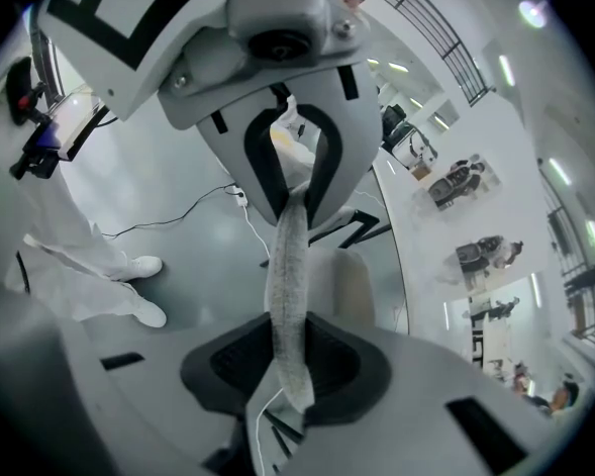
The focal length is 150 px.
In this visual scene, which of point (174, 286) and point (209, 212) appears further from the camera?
point (209, 212)

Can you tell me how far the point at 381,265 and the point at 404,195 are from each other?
1.190 metres

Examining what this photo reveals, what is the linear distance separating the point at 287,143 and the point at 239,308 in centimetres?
115.0

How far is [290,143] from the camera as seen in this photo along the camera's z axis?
105.8 centimetres

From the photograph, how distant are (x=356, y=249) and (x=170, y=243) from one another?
139.6 centimetres

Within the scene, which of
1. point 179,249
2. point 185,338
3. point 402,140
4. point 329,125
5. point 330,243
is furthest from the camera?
point 402,140

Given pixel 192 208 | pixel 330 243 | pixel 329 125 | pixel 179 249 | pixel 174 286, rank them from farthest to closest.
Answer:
1. pixel 330 243
2. pixel 192 208
3. pixel 179 249
4. pixel 174 286
5. pixel 329 125

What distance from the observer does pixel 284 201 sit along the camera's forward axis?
111 mm

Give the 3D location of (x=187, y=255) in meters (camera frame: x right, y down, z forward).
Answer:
(-0.584, 0.093, 0.694)

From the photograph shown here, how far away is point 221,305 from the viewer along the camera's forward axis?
0.679 meters

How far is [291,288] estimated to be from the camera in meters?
0.068

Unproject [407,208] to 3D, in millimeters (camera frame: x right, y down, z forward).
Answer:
(314, -82, 377)

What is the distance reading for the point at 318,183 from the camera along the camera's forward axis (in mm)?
91

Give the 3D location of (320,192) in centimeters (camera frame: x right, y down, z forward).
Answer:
(1.5, -2.9, 9.3)

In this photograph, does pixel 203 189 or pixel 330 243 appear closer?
pixel 203 189

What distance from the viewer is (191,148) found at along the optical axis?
3.153 ft

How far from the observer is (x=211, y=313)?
2.102 feet

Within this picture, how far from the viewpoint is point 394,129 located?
257.7 centimetres

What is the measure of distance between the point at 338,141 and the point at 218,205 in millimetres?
986

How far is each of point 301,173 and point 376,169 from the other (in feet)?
2.270

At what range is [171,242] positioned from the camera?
2.222ft

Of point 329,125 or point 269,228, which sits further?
point 269,228

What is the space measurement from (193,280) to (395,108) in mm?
4202
